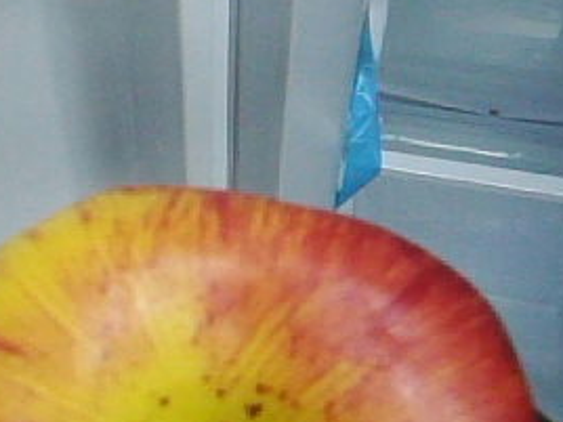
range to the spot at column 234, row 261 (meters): 0.10
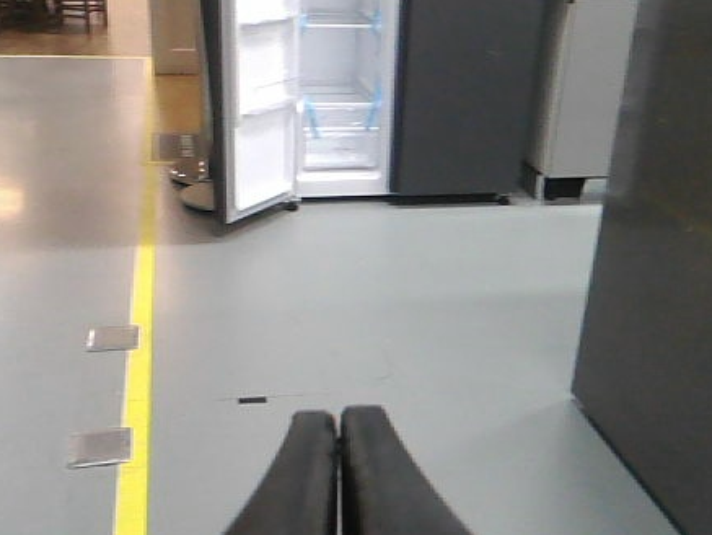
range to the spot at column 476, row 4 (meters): 2.67
